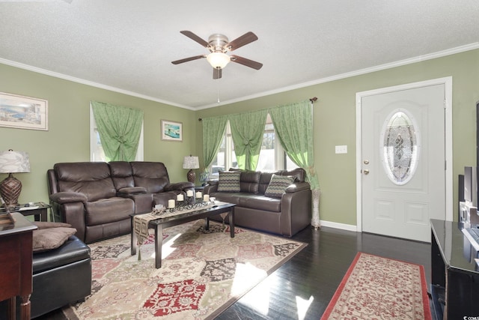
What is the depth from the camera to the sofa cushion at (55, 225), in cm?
198.7
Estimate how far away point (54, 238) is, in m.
1.669
